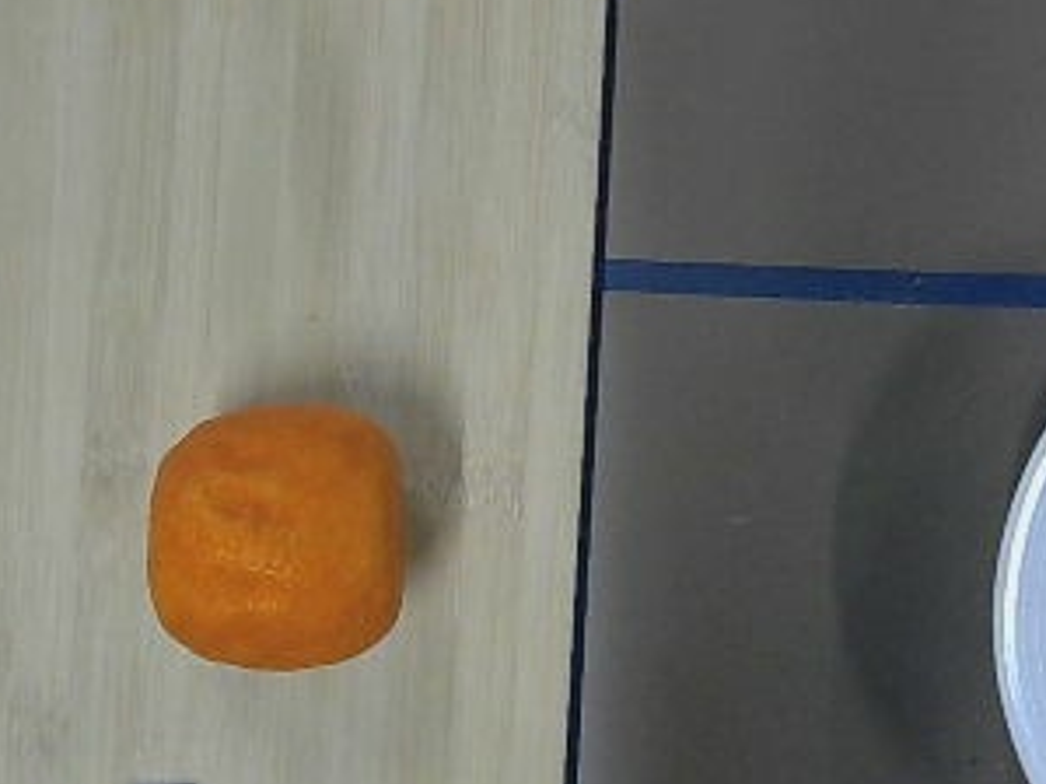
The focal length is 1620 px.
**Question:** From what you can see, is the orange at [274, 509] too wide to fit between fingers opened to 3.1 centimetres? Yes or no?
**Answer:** yes

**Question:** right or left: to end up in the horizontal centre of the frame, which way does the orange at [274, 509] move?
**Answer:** right

